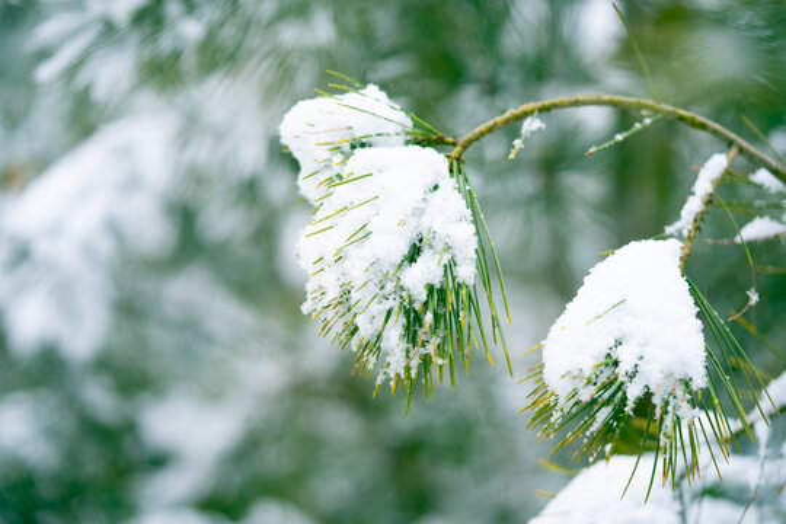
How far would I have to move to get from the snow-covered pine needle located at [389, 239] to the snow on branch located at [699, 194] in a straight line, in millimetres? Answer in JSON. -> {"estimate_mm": 160}
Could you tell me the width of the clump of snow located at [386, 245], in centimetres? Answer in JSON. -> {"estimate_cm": 7.1}
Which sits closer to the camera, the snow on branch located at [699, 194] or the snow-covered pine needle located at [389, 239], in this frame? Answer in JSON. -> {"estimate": "snow-covered pine needle"}
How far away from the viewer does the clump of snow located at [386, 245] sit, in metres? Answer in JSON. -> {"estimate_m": 0.278}
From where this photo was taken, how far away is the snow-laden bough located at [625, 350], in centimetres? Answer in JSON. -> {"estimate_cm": 26.6}
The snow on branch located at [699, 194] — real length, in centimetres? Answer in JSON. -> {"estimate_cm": 4.5}
